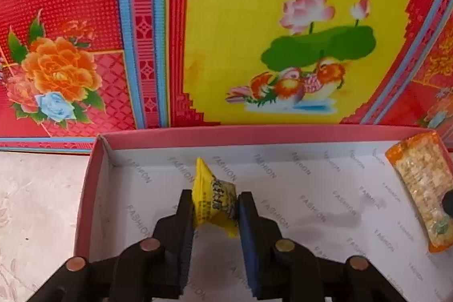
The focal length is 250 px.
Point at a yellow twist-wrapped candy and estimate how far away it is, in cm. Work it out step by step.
Pixel: (212, 194)
Endpoints: (192, 198), (236, 196)
Size in pixels = √((236 − 192)² + (198 − 196)²) = 44 px
Actual size ≈ 2.1 cm
Distance from the camera = focal length × actual size / size in pixels = 250 × 2.1 / 44 = 11.9 cm
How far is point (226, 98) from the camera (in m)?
0.13
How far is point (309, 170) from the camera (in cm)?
16.1
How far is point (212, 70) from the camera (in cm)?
11.1
